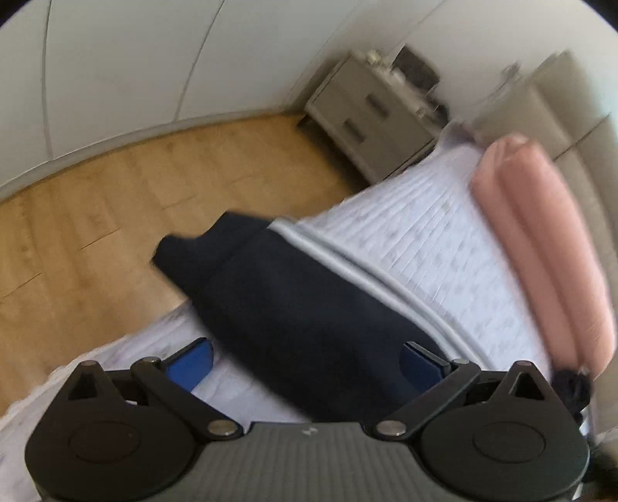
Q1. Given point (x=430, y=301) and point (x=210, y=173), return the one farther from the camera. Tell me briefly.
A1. Depth comparison of point (x=430, y=301) and point (x=210, y=173): the farther is point (x=210, y=173).

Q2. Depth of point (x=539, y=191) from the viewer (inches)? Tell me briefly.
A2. Point (x=539, y=191) lies at roughly 17.1 in from the camera.

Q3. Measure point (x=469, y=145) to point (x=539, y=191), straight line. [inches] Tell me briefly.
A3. The real-world distance between point (x=469, y=145) and point (x=539, y=191) is approximately 16.4 in.

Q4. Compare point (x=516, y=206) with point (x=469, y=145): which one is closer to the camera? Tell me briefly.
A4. Of point (x=516, y=206) and point (x=469, y=145), the lower depth value goes to point (x=516, y=206).

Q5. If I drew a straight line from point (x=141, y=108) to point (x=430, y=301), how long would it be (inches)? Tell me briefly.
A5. The 3D distance between point (x=141, y=108) and point (x=430, y=301) comes to 37.0 in.

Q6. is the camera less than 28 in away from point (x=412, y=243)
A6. Yes.

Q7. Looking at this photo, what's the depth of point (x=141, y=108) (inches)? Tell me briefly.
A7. Point (x=141, y=108) lies at roughly 27.0 in from the camera.

